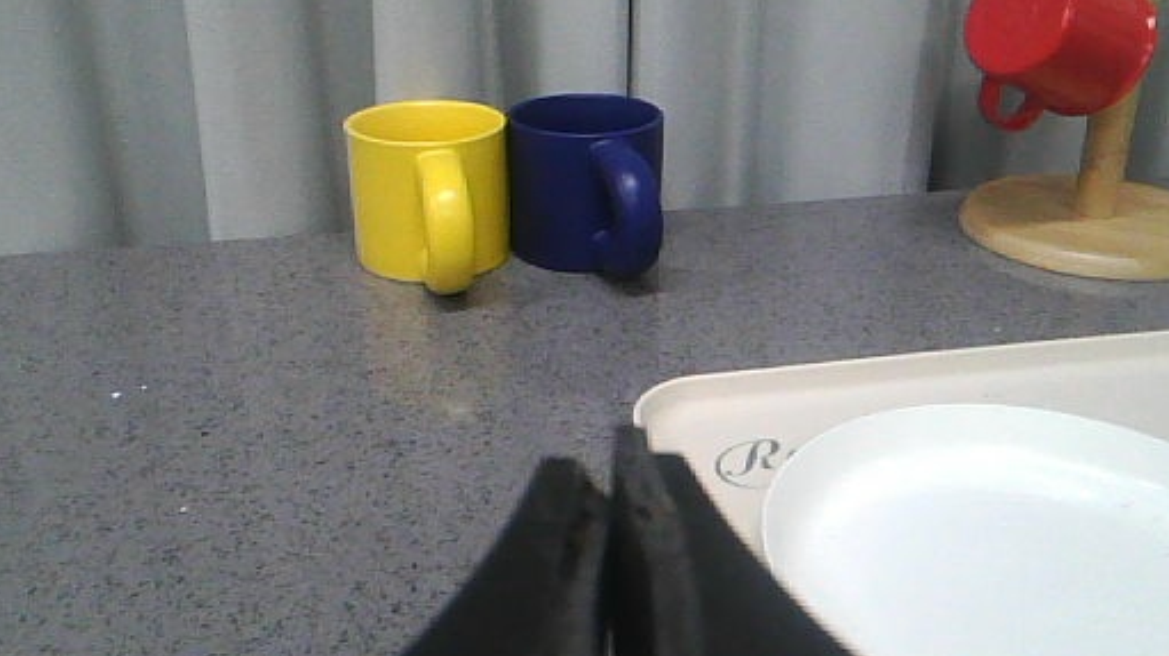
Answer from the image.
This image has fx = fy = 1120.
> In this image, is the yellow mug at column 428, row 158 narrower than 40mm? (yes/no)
No
